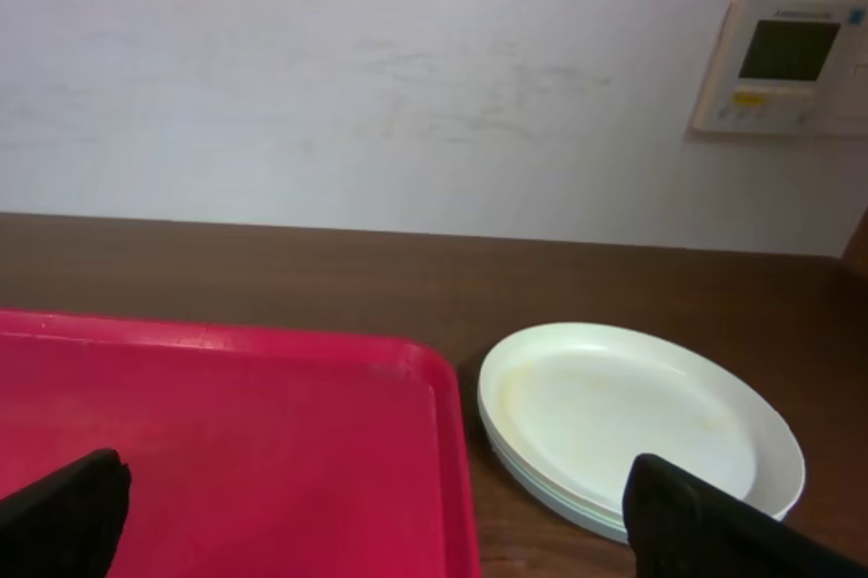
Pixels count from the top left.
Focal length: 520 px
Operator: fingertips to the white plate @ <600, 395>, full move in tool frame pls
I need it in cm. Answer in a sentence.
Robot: Shift 16.2 centimeters to the right, 15.5 centimeters down and 23.7 centimeters forward.
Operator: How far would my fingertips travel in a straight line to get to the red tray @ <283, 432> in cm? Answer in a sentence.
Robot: From the end effector fingertips to the red tray it is 25.2 centimeters.
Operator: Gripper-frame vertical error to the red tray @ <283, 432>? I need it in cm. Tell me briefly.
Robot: Move the gripper 15.2 centimeters down.
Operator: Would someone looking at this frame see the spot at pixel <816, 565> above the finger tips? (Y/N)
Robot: N.
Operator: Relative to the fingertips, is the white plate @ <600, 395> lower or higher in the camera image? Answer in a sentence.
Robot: In the camera image, the white plate @ <600, 395> appears higher than the fingertips.
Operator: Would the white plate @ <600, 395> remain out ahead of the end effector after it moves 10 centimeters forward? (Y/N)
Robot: Y
